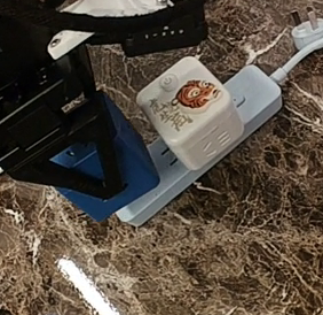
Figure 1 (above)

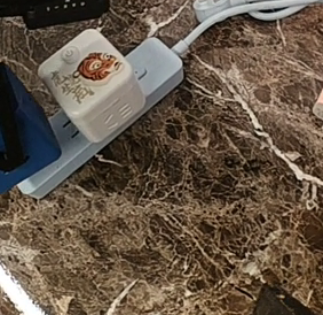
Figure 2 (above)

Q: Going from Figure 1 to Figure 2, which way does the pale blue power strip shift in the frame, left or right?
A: left
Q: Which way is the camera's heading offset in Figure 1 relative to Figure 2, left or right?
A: left
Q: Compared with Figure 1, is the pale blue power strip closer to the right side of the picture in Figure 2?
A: no
